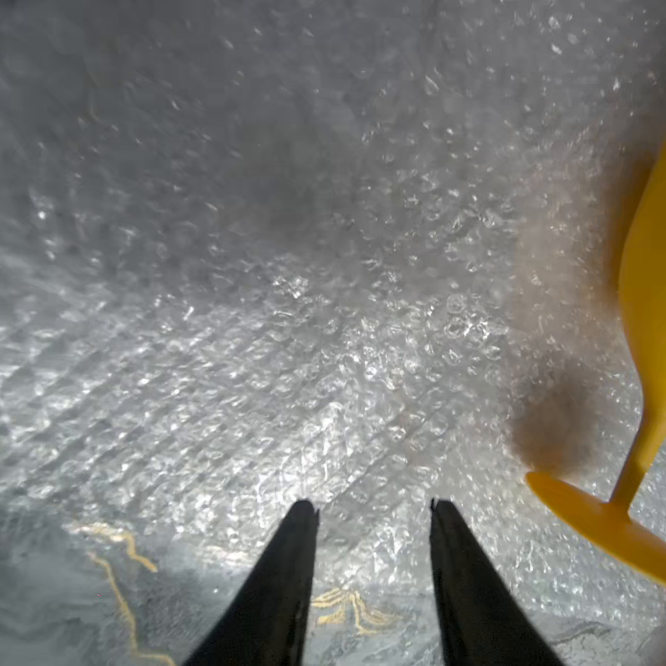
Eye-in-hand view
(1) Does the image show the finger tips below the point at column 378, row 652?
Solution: No.
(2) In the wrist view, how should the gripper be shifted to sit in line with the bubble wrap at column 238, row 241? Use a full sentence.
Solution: You point straight at the bubble wrap after moving 0.050m to the left and 0.051m up.
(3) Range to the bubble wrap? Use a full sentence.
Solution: The distance between the lens and the bubble wrap is 0.133m.
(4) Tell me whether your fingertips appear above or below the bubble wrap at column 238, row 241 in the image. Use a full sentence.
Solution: The fingertips appear below the bubble wrap at column 238, row 241 in the image.
